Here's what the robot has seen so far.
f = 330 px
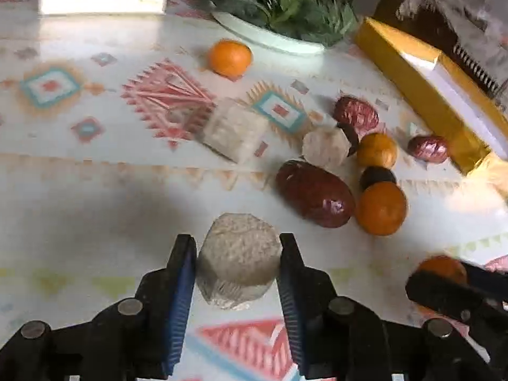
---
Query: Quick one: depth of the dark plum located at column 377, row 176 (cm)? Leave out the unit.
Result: 21.3
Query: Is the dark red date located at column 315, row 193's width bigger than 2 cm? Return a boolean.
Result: true
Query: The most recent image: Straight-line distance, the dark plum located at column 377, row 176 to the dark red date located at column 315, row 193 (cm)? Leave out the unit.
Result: 6.5
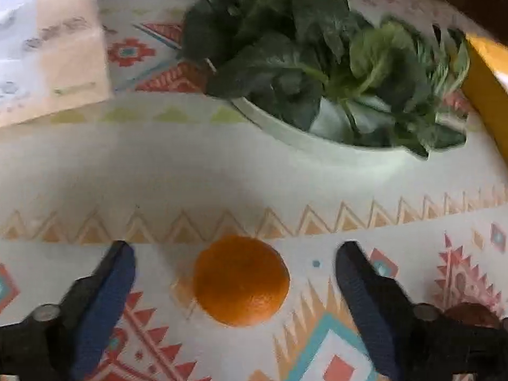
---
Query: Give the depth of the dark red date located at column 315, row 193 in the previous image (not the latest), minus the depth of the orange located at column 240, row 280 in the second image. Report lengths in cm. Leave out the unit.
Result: 7.3
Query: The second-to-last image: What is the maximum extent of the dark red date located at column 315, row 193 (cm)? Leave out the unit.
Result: 5.1
